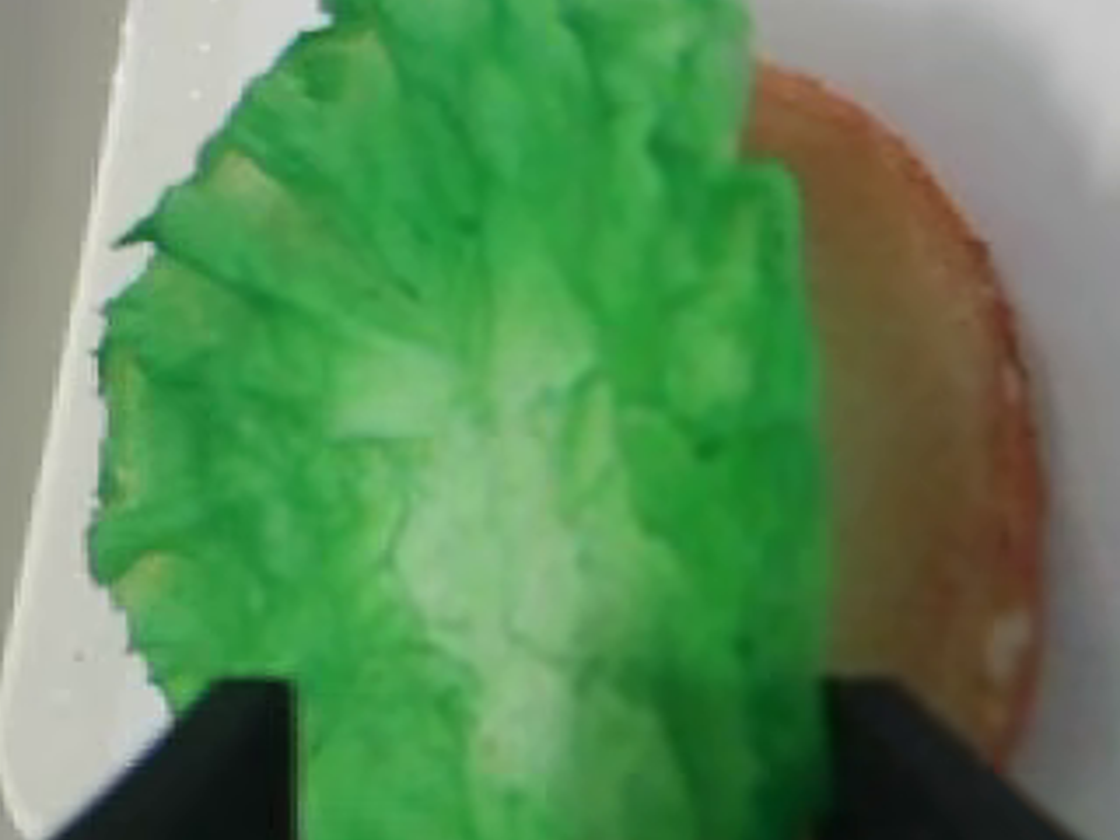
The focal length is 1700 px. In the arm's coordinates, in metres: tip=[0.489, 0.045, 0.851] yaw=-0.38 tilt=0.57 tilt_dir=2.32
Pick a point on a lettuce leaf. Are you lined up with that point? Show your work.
Lettuce leaf: at (463, 386)
Going straight down, the gripper lands at: (550, 790)
Gap right in the image ~ -0.008 m
Gap up in the image ~ 0.028 m
Image right, in the arm's axes = (cos(yaw), sin(yaw)) = (cos(-0.38), sin(-0.38)) = (0.929, -0.371)
Image up, in the arm's axes = (-sin(yaw), cos(yaw)) = (0.371, 0.929)
Move = gap right * image right + gap up * image up = -0.008 * (0.929, -0.371) + 0.028 * (0.371, 0.929) = (0.003, 0.029) m
Target = tip + move = (0.489, 0.045) + (0.003, 0.029) = (0.492, 0.074) m
Length of the move = sqrt(0.003**2 + 0.029**2) = 0.029 m
Lined up (within 0.02 m)? 0.029 >= 0.02, so no
